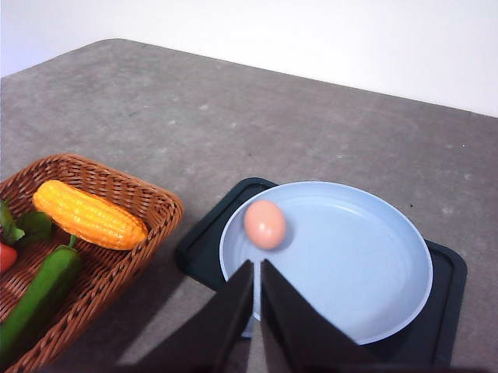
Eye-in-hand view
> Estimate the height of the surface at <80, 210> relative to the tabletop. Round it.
2 inches.
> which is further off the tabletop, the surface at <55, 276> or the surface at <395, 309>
The surface at <55, 276>.
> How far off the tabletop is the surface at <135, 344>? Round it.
0 inches.
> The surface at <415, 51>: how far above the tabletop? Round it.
3 inches.
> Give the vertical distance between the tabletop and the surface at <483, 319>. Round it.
0 inches.
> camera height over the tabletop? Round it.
12 inches.
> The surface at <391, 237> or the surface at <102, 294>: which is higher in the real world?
The surface at <102, 294>.
